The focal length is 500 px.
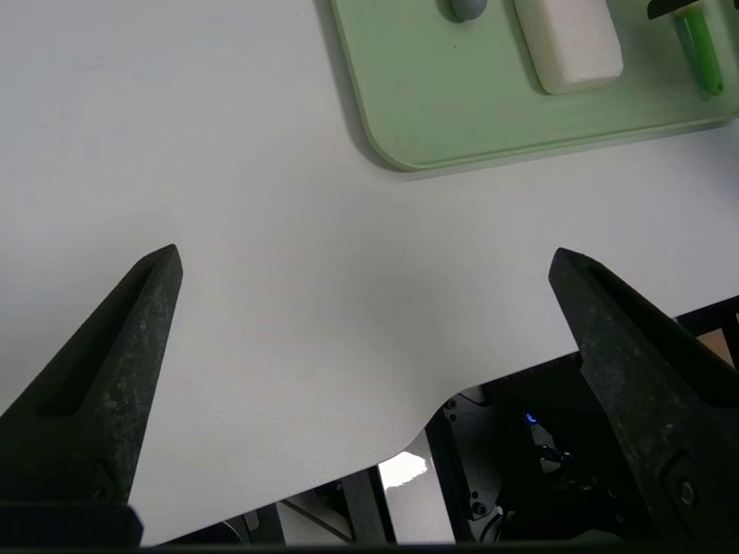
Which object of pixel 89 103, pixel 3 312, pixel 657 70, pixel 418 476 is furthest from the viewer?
pixel 657 70

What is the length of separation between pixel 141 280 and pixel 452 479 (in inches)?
15.05

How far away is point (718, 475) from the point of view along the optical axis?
7.6 cm

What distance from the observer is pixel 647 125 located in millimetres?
410

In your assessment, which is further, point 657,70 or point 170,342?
point 657,70

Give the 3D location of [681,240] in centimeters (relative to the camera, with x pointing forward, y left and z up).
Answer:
(40.6, -24.3, 2.9)

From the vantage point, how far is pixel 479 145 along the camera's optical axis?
1.142 feet

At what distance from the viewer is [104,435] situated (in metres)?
0.076

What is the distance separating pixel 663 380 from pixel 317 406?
0.724ft

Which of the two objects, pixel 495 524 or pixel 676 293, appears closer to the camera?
pixel 676 293

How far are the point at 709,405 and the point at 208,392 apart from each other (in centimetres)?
23.5

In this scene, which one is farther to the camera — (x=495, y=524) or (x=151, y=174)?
(x=495, y=524)

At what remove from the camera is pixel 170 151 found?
275 mm

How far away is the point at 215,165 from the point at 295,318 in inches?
3.97

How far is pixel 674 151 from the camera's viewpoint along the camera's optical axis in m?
0.418

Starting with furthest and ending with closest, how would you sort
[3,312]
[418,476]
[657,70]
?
[657,70] > [418,476] > [3,312]

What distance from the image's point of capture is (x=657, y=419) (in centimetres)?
8.9

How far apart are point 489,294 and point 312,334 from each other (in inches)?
4.86

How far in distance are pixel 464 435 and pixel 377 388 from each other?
174mm

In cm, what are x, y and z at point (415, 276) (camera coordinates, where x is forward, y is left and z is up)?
(31.9, -2.8, 0.0)

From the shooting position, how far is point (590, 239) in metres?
0.374

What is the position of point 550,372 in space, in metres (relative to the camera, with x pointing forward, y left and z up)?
(0.456, -0.161, -0.085)

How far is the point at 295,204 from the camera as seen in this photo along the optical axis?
0.976 feet
